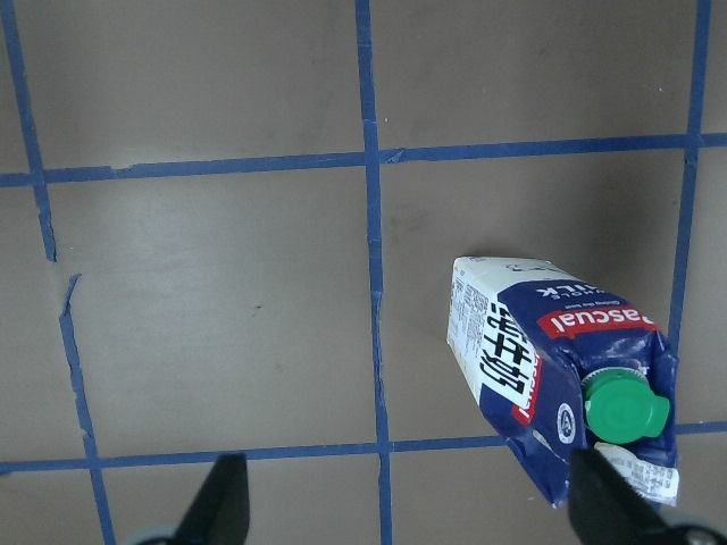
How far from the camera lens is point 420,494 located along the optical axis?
45.4 centimetres

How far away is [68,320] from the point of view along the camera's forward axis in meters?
0.409

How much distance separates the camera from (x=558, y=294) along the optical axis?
0.892ft

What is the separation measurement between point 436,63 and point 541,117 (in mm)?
85

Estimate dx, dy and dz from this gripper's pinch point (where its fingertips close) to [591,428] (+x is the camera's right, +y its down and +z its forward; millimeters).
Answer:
(86, 10, 69)

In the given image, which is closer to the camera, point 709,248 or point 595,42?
point 595,42

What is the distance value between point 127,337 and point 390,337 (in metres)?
0.207

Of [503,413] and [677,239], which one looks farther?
[677,239]

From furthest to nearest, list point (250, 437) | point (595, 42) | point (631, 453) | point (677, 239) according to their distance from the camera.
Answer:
point (250, 437), point (677, 239), point (595, 42), point (631, 453)

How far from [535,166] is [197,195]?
251 millimetres

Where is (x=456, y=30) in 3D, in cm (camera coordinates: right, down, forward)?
(5.9, -16.6, 36.3)

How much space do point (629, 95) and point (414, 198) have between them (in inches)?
6.72

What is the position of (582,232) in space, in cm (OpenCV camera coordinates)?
(16.2, -2.8, 40.1)

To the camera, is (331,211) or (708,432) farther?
(708,432)

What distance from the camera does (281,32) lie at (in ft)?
1.186

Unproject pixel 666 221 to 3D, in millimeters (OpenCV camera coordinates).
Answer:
(226, -36, 400)

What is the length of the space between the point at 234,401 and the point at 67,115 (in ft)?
0.814

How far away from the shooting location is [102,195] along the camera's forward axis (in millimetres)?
386

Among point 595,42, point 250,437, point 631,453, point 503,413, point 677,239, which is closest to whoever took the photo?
point 631,453

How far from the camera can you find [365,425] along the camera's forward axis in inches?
17.18

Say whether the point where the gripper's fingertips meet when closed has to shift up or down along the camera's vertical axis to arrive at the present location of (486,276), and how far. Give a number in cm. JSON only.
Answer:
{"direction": "up", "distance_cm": 5.5}

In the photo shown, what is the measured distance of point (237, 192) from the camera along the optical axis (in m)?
0.388

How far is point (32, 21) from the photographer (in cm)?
35.6

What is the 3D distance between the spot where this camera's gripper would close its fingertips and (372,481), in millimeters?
315

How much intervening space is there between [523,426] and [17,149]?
38.8cm

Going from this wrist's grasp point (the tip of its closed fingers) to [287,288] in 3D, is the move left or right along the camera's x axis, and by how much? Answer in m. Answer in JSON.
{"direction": "left", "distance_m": 0.075}

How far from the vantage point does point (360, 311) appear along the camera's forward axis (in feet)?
1.353
